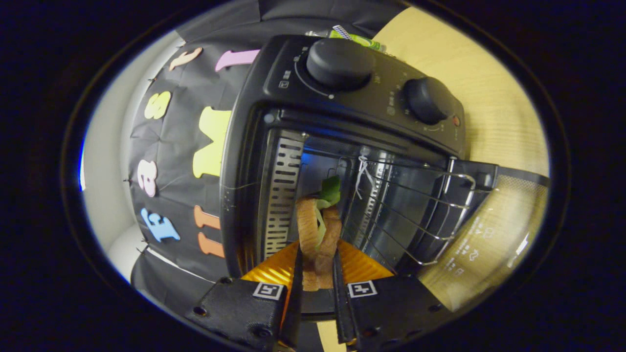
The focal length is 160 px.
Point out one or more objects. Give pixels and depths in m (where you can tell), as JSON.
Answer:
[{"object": "sandwich", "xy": [319, 235]}, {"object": "toaster oven", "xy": [342, 127], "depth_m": 0.084}]

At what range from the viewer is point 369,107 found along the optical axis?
2.94 inches

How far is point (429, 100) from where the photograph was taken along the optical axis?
0.06m

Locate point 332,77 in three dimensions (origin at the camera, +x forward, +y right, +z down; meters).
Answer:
(0.063, 0.008, -0.059)

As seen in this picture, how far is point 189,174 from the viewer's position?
1.743 ft

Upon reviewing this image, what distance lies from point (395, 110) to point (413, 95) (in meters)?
0.02

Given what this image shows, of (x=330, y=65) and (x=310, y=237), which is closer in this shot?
(x=330, y=65)

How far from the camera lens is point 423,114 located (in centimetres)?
7.4

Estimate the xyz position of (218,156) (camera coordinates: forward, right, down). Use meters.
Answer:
(0.523, -0.385, -0.099)

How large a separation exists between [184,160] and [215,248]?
486 mm

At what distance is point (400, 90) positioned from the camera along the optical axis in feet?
0.24

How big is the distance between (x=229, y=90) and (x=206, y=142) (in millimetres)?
272

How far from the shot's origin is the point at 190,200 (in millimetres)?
534

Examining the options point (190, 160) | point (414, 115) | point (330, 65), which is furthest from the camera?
point (190, 160)

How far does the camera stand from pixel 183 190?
0.53 metres

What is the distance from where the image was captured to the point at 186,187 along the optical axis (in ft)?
1.74

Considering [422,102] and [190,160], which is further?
[190,160]

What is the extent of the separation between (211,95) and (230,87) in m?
0.12
